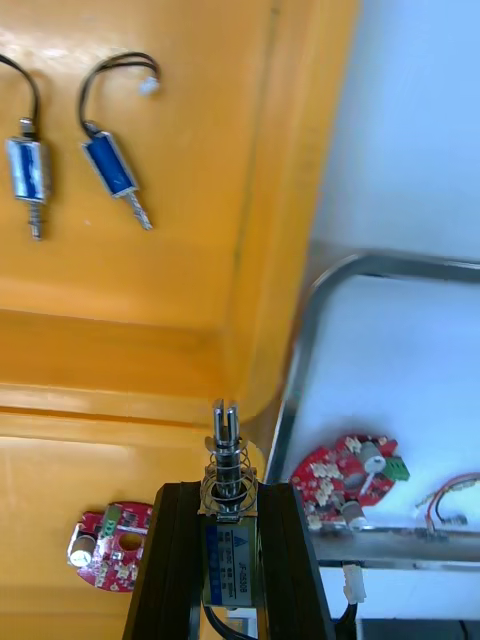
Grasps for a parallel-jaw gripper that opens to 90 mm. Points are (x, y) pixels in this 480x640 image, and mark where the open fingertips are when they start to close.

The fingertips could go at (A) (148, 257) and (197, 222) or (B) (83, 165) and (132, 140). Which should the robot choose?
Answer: B

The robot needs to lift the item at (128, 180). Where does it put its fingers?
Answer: [[87, 188], [149, 155]]

